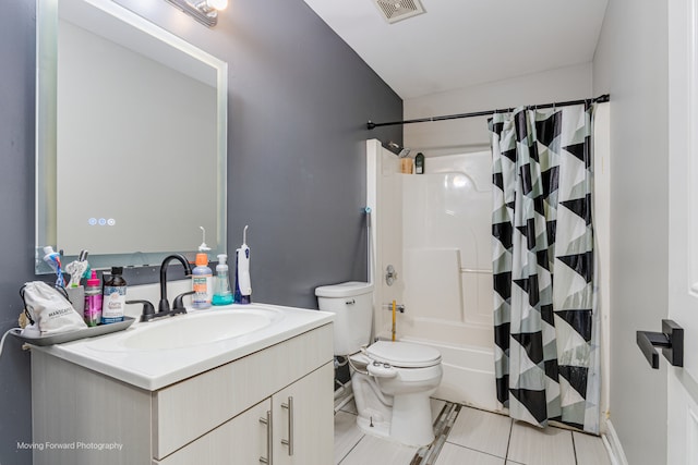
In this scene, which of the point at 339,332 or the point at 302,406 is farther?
the point at 339,332

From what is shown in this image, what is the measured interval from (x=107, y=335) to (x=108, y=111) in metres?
0.70

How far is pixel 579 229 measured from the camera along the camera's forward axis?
1.96 m

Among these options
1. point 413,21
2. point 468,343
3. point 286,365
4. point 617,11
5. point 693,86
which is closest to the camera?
point 693,86

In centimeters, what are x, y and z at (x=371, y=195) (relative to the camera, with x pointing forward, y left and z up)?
(257, -17, 28)

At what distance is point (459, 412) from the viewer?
220 centimetres

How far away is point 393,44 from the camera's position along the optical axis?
237cm

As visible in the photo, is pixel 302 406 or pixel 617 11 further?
pixel 617 11

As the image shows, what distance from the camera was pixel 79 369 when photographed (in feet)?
2.66

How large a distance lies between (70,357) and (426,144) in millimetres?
2982

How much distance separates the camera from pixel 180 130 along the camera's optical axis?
132 cm

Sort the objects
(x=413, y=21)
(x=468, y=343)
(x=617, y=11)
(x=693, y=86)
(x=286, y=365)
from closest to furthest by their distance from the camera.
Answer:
(x=693, y=86) < (x=286, y=365) < (x=617, y=11) < (x=413, y=21) < (x=468, y=343)

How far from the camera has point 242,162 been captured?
1560 millimetres

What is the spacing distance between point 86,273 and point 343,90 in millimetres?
1856

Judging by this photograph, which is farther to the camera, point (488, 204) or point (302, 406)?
point (488, 204)

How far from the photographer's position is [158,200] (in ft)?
4.10

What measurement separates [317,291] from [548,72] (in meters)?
2.51

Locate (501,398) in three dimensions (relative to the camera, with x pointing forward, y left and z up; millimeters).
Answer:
(2123, -942, -1027)

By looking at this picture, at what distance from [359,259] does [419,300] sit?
821 millimetres

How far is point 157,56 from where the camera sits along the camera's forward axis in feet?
4.10

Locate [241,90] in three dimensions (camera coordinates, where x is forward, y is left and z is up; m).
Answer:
(1.56, 0.49, 0.65)

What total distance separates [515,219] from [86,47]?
2.15 meters

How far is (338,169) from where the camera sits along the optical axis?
2.24m
